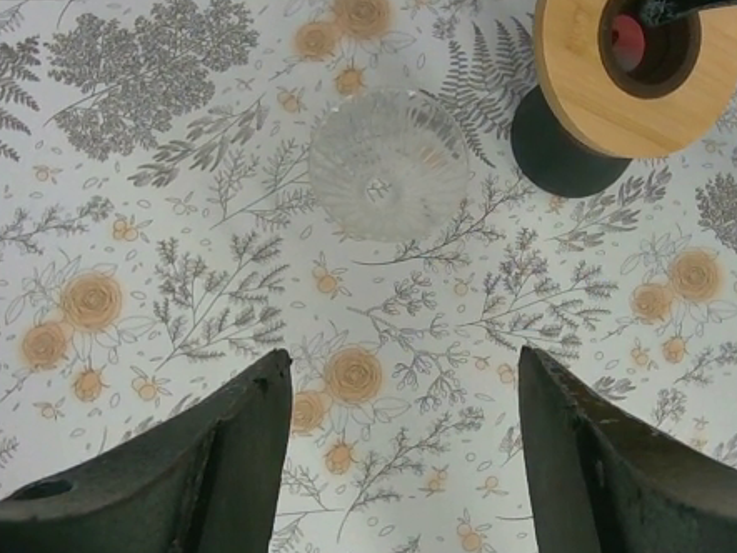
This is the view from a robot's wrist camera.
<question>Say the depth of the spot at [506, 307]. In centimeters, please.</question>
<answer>Roughly 46.0 centimetres from the viewpoint.</answer>
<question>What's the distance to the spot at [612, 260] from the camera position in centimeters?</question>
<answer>Approximately 46.7 centimetres.</answer>
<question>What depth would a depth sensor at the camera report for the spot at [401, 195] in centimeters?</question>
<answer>About 46.6 centimetres from the camera.</answer>
